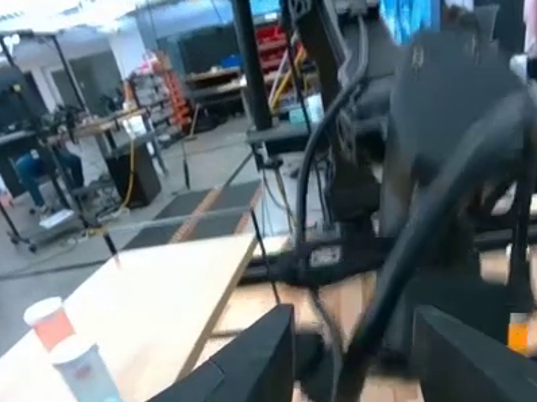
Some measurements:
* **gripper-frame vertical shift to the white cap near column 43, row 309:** Down: 10 centimetres
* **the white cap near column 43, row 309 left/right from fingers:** Left: 21 centimetres
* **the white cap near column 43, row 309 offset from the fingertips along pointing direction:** 19 centimetres
